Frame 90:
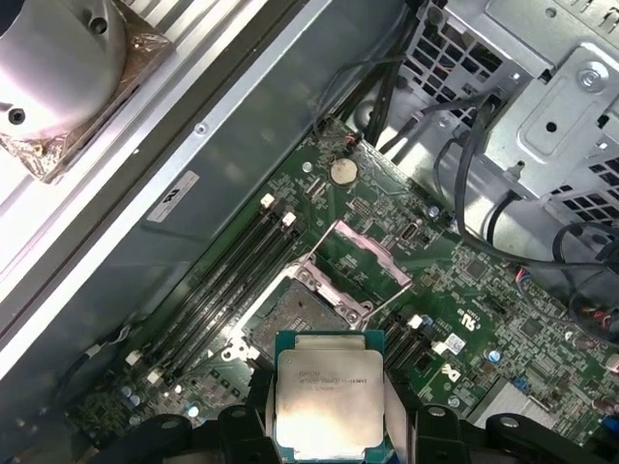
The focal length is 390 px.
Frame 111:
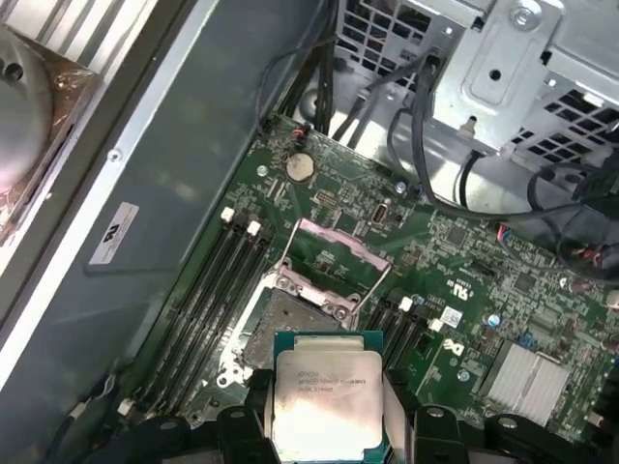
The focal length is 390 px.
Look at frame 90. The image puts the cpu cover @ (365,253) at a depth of 29 cm.
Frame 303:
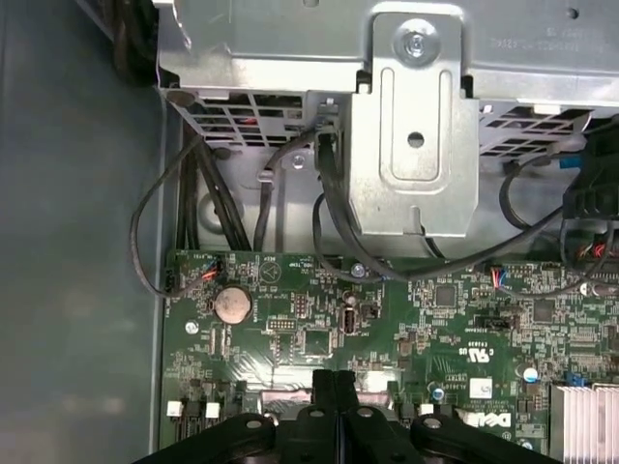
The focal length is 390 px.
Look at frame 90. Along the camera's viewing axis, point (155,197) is 14 cm out.
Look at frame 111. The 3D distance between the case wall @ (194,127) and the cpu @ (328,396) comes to 14 cm.
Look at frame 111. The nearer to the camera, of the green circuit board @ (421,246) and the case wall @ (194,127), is the case wall.
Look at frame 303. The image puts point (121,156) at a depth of 17 cm.
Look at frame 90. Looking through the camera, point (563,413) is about 28 cm away.
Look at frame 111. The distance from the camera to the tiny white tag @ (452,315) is 27 cm.
